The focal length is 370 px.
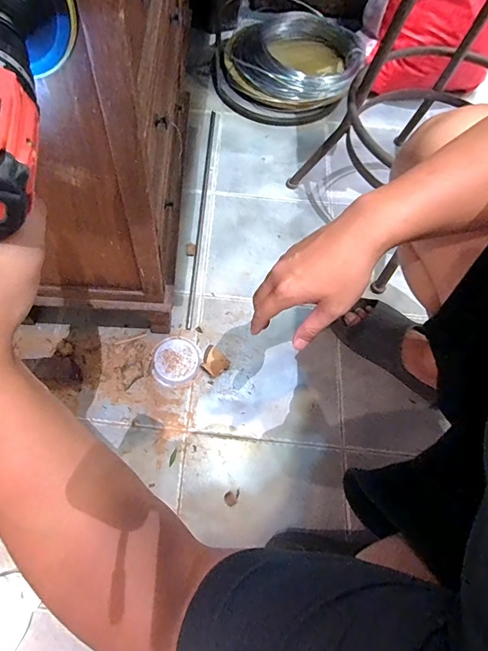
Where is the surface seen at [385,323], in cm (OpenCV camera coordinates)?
(28.6, -0.2, 81.6)

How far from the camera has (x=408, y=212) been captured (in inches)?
14.00

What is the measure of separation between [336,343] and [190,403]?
1.103 feet

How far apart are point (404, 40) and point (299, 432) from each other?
108.3 cm

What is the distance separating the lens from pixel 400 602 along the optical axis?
194 millimetres

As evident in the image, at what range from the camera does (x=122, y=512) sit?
231 millimetres

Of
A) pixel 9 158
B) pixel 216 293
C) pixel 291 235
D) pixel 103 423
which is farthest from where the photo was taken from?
pixel 291 235

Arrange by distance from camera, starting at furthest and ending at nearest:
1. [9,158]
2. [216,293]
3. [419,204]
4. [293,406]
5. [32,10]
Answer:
[216,293]
[293,406]
[419,204]
[32,10]
[9,158]

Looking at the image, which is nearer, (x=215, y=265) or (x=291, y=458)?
(x=291, y=458)

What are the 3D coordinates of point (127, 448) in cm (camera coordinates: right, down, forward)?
(-22.2, 23.3, 67.5)

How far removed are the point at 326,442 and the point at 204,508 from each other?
0.854ft

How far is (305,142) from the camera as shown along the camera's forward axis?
107.5 cm

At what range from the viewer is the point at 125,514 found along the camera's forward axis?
0.762 ft

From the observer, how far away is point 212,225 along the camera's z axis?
36.24 inches

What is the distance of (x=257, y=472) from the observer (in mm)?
697

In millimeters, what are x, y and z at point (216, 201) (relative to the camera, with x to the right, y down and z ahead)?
(-75, -316, 951)

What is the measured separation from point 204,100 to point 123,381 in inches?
34.57

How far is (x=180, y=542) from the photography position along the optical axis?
0.848 feet

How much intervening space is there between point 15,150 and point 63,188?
0.899 ft

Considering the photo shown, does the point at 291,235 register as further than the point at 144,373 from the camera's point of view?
Yes

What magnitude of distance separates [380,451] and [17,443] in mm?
690

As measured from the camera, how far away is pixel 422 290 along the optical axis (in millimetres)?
550

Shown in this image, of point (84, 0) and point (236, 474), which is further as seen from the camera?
point (236, 474)
